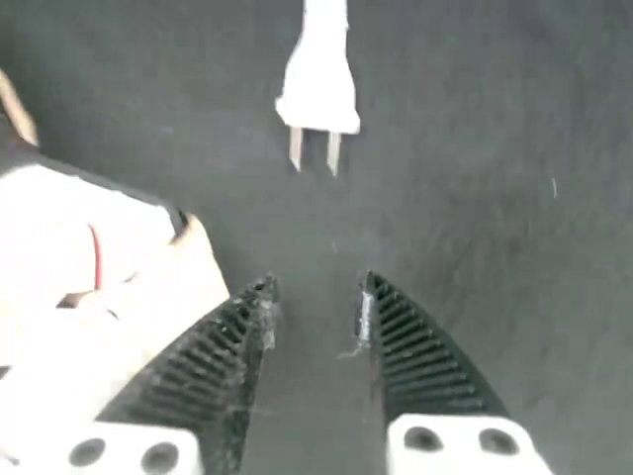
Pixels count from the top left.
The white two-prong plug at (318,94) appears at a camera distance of 14.6 cm.
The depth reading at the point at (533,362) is 20.1 cm.
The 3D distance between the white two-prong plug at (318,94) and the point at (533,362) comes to 15.2 cm.
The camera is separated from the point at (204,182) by 16.1 cm.
